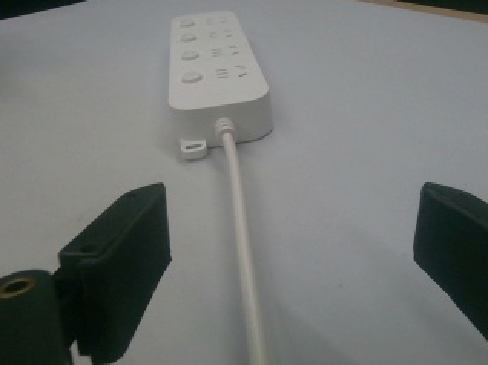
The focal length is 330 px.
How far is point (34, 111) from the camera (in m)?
0.282
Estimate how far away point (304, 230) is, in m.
0.170
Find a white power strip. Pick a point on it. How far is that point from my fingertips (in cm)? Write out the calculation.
Where the fingertips would meet: pixel (281, 206), depth ≈ 11.2 cm
White power strip: pixel (218, 89), depth ≈ 22.1 cm
Forward = object depth - fingertip depth = 22.1 - 11.2 = 10.9 cm
Right of the fingertips ≈ -3.3 cm
Down from the fingertips ≈ -6.9 cm
Distance = √(forward² + right² + down²) = √(10.9² + (-3.3)² + (-6.9)²) = 13.3 cm
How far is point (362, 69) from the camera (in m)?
0.301
